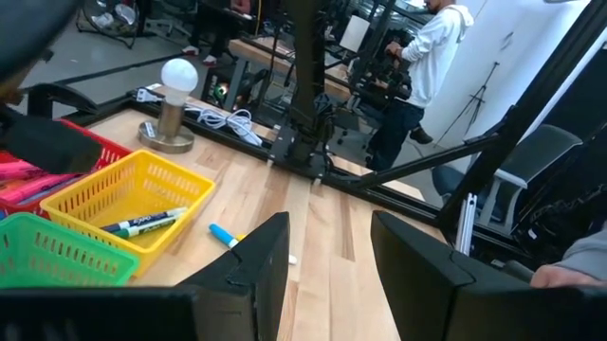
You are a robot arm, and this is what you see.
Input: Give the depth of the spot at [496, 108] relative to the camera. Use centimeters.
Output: 403.1
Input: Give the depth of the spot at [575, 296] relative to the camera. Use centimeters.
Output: 3.6
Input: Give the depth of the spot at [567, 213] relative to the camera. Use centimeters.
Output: 67.0
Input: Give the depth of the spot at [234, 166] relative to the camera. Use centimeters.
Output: 58.9
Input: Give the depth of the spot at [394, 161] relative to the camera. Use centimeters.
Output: 278.4
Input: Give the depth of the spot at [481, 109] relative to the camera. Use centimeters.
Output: 424.8
